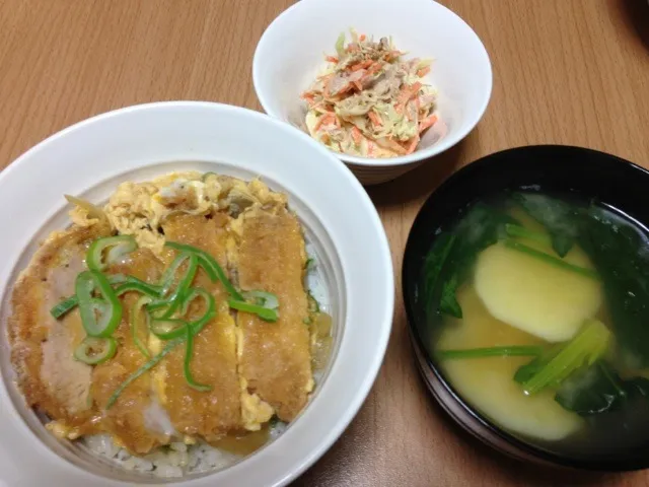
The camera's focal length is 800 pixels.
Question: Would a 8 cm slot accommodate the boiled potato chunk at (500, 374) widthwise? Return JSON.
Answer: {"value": true}

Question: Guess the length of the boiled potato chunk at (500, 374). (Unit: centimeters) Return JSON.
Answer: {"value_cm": 7.5}

